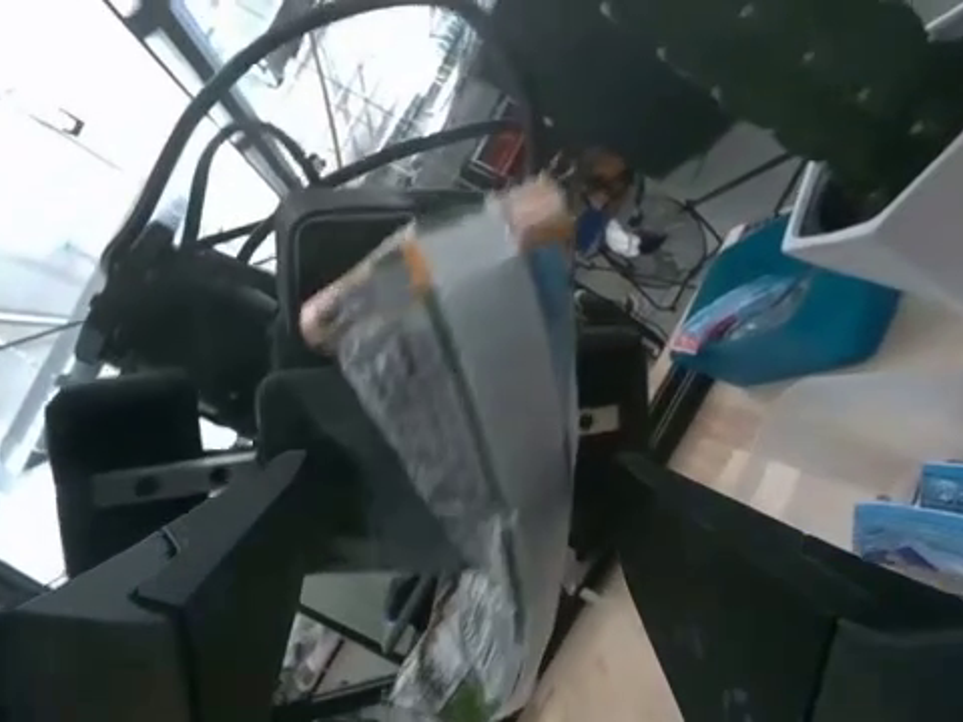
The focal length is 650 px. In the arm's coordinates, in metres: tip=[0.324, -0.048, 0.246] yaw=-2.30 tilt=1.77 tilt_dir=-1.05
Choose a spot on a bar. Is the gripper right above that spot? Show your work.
Bar: pixel (456, 382)
Spot straight below the gripper: (498, 497)
Gap right in the image: about 0.012 m (measured parallel to the ground, though from here the point appears left of the landing spot)
Gap up in the image: about -0.006 m (measured parallel to the ground, though from here the point appears above the landing spot)
Image right, in the arm's axes = (cos(yaw), sin(yaw)) = (cos(-2.30), sin(-2.30)) = (-0.666, -0.746)
Image up, in the arm's axes = (-sin(yaw), cos(yaw)) = (0.746, -0.666)
Move = gap right * image right + gap up * image up = 0.012 * (-0.666, -0.746) + (-0.006) * (0.746, -0.666) = (-0.012, -0.005) m
Target = tip + move = (0.324, -0.048) + (-0.012, -0.005) = (0.312, -0.053) m
Length of the move = sqrt((-0.012)^2 + (-0.005)^2) = 0.013 m
Lined up (within 0.02 m)? 0.013 < 0.02, so yes
